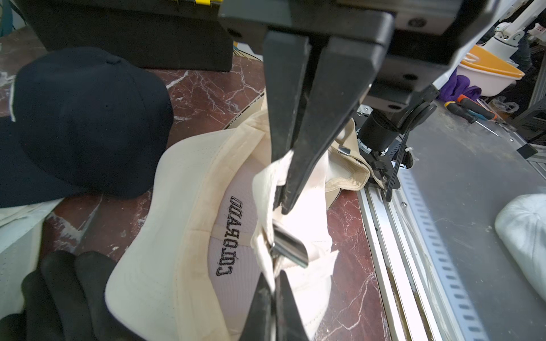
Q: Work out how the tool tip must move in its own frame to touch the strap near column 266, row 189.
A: left: 0.3 centimetres, then up: 4.2 centimetres, then forward: 1.0 centimetres
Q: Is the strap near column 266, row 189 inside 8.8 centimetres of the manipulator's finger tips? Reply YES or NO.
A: YES
